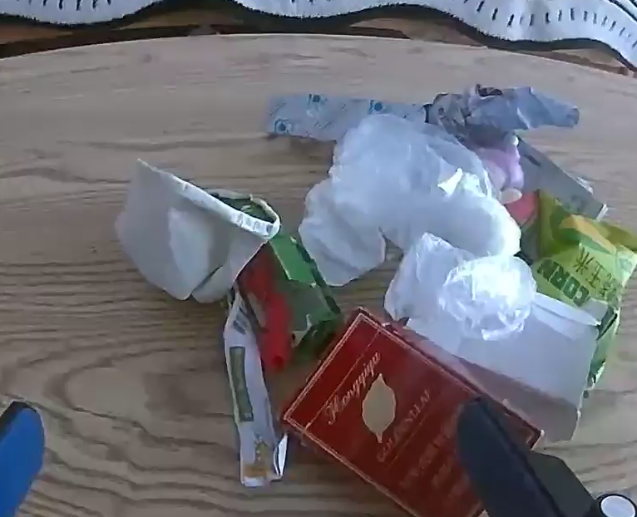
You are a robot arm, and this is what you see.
Query: Checking: how far is the surface at column 321, row 444 from the surface at column 126, row 125, in cm?
Result: About 28.0 centimeters.
Query: Depth to the surface at column 199, row 44, please. Give it in cm.
Result: About 45.3 centimeters.
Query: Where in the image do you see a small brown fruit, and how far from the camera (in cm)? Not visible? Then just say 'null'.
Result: null
Query: Where in the image do you see a torn white carton, and how far from the camera (in cm)? Not visible? Then just say 'null'.
Result: column 190, row 242, 21.4 centimeters
